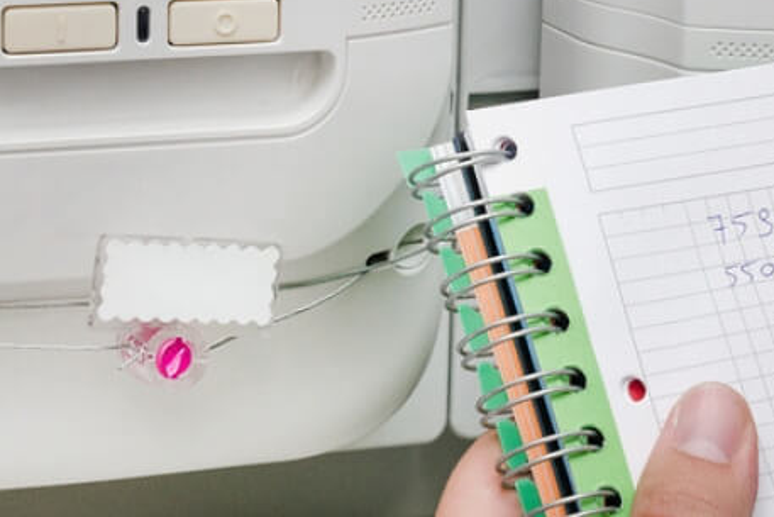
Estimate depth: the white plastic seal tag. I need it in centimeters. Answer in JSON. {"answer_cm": 76.4}
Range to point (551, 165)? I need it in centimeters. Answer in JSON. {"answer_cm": 71.7}
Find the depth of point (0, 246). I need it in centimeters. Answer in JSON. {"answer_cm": 75.6}
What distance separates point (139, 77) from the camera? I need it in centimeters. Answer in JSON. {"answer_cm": 76.8}
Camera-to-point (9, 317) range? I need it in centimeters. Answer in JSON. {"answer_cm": 77.1}
